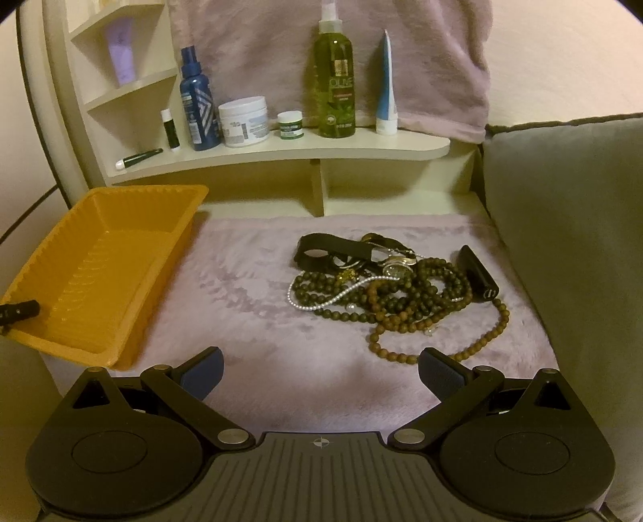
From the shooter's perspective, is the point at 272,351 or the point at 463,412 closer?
the point at 463,412

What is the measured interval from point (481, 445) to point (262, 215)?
38.9cm

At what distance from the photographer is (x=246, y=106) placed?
1.013 feet

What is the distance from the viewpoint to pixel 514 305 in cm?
24.8

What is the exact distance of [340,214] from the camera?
389 millimetres

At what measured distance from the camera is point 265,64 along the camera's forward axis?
30.9cm

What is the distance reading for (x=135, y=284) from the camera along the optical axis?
31.2 cm

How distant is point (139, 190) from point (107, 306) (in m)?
0.161

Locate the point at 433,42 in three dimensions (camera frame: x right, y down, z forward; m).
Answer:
(0.137, -0.282, 0.259)

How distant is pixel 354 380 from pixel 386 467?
175 millimetres

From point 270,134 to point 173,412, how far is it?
1.258 ft

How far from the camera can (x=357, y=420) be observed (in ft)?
0.639

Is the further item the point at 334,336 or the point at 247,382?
the point at 334,336

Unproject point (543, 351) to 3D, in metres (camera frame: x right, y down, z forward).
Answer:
(0.200, 0.067, 0.207)

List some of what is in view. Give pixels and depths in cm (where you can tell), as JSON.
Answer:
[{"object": "black strap", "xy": [334, 249], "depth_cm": 28.4}, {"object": "mauve plush cloth", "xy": [249, 305], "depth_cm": 27.8}, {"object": "thin white pearl string", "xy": [333, 299]}, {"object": "cream corner shelf", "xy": [281, 155], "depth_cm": 32.4}, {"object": "small black stick-shaped case", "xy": [480, 277], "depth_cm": 25.4}]

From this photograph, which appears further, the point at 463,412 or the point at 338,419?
the point at 338,419

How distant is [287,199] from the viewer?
0.426 metres

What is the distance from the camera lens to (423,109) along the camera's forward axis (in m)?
0.327
